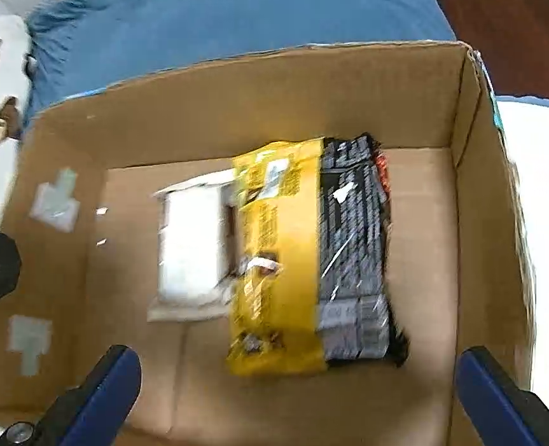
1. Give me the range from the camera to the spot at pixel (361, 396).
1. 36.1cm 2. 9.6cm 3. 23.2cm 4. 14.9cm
3.
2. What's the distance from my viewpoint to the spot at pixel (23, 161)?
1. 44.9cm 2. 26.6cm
2.
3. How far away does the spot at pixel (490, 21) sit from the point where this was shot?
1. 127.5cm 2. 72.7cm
1.
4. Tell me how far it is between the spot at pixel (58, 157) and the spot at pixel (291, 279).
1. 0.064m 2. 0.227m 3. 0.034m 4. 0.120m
2.
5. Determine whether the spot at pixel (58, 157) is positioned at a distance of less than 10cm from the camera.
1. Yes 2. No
2.
